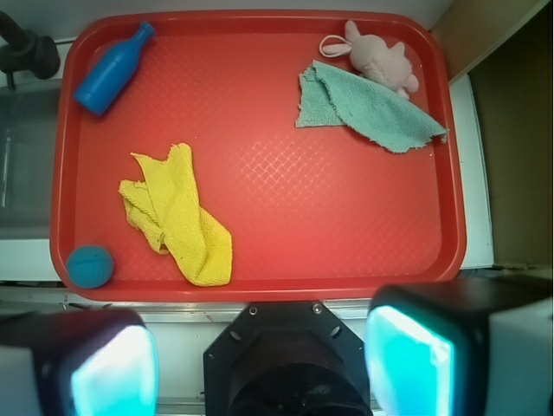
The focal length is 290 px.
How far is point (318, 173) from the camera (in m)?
0.299
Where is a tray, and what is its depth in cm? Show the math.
Location: (286, 217)
Endpoints: (55, 156), (457, 156)
Size in pixels = 457 − 55 = 402 px
Real size ≈ 41.8 cm
Distance from the camera = focal length × real size ÷ size in pixels = 290 × 41.8 ÷ 402 = 30.2 cm
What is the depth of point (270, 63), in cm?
30.8
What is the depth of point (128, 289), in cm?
26.8
